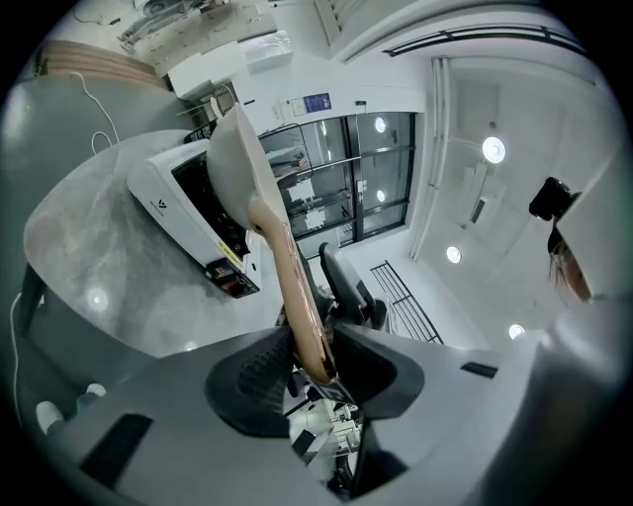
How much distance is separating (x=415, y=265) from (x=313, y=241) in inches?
154.35

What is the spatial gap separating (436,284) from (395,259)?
172.3 cm

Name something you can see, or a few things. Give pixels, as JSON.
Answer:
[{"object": "handle", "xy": [296, 295]}]

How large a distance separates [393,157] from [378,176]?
24.04 inches

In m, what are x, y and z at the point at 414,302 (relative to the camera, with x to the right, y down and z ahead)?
(3.176, 1.541, 3.984)

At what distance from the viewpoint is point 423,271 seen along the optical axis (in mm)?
4619

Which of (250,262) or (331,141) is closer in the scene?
(250,262)

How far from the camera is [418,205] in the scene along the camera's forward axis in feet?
12.43

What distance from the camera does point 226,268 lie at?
24.6 centimetres

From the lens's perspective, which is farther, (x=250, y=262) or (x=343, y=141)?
(x=343, y=141)

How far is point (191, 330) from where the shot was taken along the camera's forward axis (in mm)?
173

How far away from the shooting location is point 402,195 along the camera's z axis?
388.5cm

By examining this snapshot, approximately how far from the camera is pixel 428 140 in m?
2.49

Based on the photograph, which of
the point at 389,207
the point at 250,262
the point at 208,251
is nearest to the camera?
the point at 208,251

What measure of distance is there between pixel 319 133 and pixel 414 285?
5.08 meters

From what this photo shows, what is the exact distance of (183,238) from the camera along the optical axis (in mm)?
193

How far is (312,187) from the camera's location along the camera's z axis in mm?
3095

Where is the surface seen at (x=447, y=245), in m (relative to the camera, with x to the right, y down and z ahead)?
(4.134, -0.242, 3.658)
